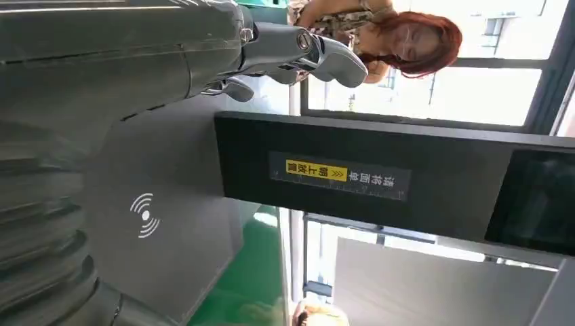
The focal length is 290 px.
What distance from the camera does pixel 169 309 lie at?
39.4cm

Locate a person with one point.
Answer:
(401, 41)

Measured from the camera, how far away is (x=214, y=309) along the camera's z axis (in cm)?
51.3
